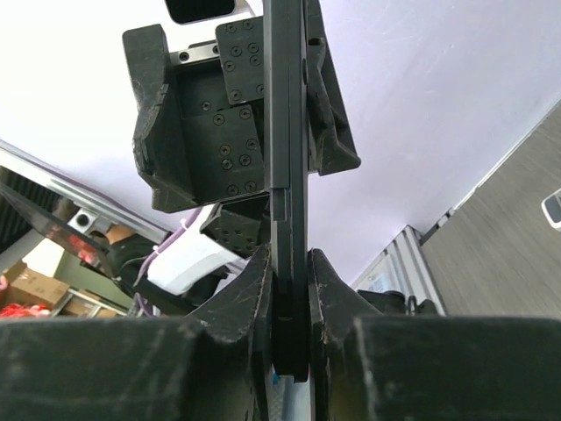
camera-nearest of point (223, 382) and point (182, 194): point (223, 382)
point (17, 75)-point (209, 277) closer to camera: point (209, 277)
point (298, 403) camera depth: 807 mm
depth reading for point (13, 140): 748 mm
point (369, 160) range from camera: 713 mm
estimated 3D distance, point (223, 382) to point (13, 140): 873 mm
